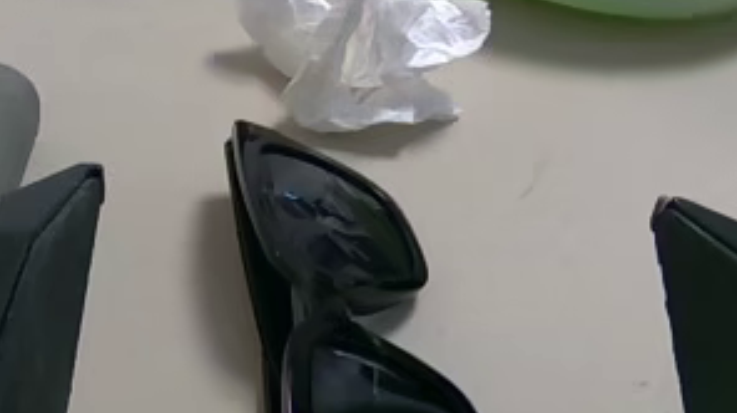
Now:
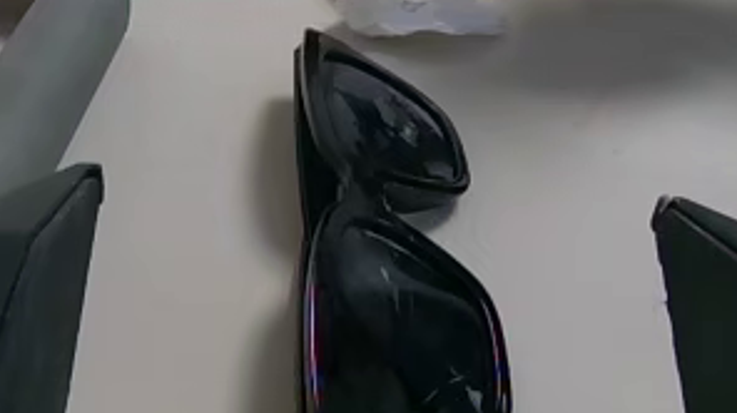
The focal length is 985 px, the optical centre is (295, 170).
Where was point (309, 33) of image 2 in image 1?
[241, 124]
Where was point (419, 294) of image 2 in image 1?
[397, 408]
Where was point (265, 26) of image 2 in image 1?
[185, 113]
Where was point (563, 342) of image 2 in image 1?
out of view
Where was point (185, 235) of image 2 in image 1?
[132, 366]
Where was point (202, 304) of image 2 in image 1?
out of view
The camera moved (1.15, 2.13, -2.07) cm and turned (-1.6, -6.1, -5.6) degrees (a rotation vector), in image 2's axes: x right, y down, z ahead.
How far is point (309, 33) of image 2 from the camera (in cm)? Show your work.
Same point in image 1: (241, 124)
Lens distortion: small
Without the rotation = (241, 124) rotated by (1.6, 6.1, 5.6) degrees = (352, 96)
Parallax in y = 96 − 33 = 63 px
Pixels from centre = 96 − 170 = -74 px
Depth = (focal length × move down − pixels from centre × move ahead) ÷ parallax = (985 × 2.13 − (-74) × (-2.07)) ÷ 63 = (2098.05 − 153.18) ÷ 63 = 1944.87 ÷ 63 = 30.9 cm
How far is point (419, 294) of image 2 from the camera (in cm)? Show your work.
Same point in image 1: (397, 408)
Lens distortion: small
Without the rotation = (397, 408) rotated by (1.6, 6.1, 5.6) degrees = (481, 397)
Parallax in y = 397 − 294 = 103 px
Pixels from centre = 397 − 170 = 227 px
Depth = (focal length × move down − pixels from centre × move ahead) ÷ parallax = (985 × 2.13 − 227 × (-2.07)) ÷ 103 = (2098.05 − (-469.89)) ÷ 103 = 2567.94 ÷ 103 = 24.9 cm
